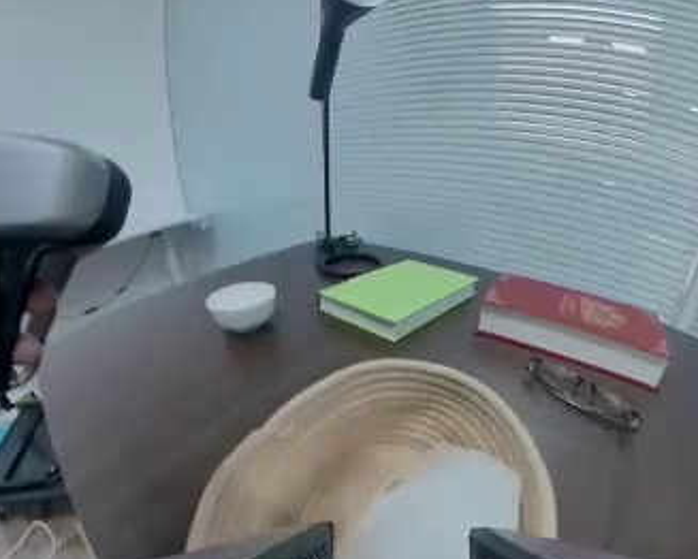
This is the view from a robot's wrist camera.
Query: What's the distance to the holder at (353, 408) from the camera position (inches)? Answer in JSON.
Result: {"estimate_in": 8.1}
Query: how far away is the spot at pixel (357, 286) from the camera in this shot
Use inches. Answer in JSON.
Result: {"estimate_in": 20.8}
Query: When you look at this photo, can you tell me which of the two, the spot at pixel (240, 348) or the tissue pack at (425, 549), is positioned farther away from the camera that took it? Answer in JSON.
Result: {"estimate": "spot at pixel (240, 348)"}
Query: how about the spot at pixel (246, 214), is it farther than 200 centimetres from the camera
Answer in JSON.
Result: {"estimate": false}
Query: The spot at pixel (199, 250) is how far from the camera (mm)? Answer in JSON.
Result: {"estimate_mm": 1836}
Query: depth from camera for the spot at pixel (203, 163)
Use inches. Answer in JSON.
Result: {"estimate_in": 61.2}
